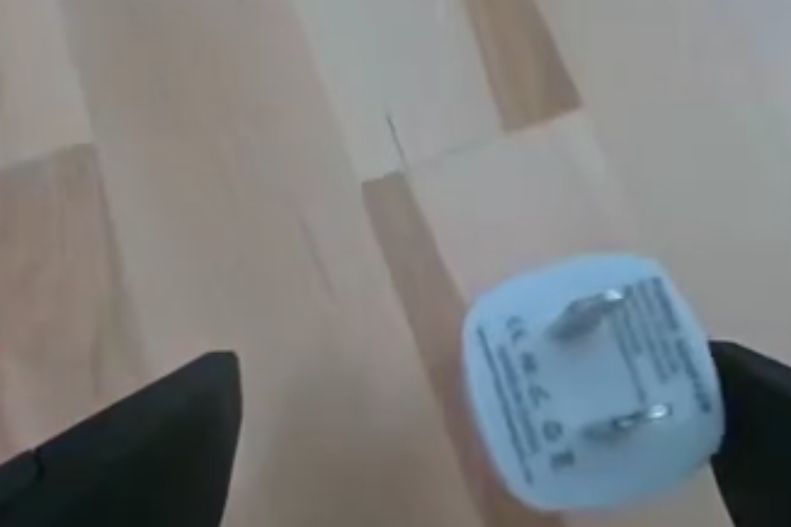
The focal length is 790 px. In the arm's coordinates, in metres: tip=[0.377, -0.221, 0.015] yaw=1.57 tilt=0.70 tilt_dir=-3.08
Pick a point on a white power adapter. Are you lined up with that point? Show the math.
White power adapter: at (590, 377)
Going straight down, the gripper lands at: (478, 375)
Gap right in the picture ≈ 0.013 m
Gap up in the picture ≈ -0.003 m
Picture right, in the arm's axes = (cos(yaw), sin(yaw)) = (cos(1.57), sin(1.57)) = (0.001, 1.000)
Picture up, in the arm's axes = (-sin(yaw), cos(yaw)) = (-1.000, 0.001)
Move = gap right × picture right + gap up × picture up = 0.013 × (0.001, 1.000) + (-0.003) × (-1.000, 0.001) = (0.003, 0.013) m
New position = tip + move = (0.377, -0.221) + (0.003, 0.013) = (0.380, -0.208) m
Length of the move = √(0.003² + 0.013²) = 0.013 m
Lined up (within 0.02 m)? 0.013 < 0.02, so yes
